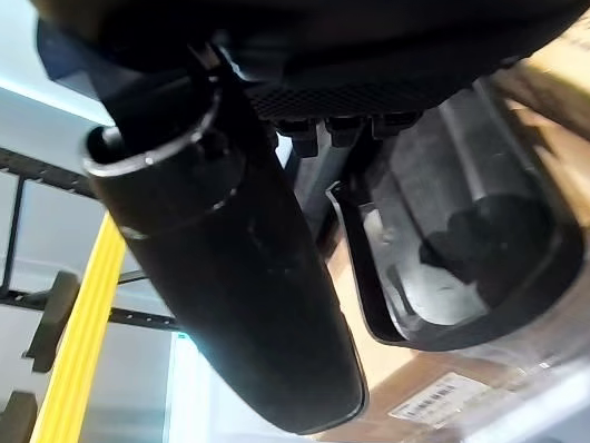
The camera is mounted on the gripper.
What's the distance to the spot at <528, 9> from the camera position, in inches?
1.8
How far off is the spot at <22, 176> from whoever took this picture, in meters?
0.676
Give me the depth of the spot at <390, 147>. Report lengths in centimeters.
29.8
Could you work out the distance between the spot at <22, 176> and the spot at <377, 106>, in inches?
32.1
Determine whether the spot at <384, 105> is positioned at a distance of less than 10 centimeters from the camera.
yes
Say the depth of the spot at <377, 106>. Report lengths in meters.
0.069
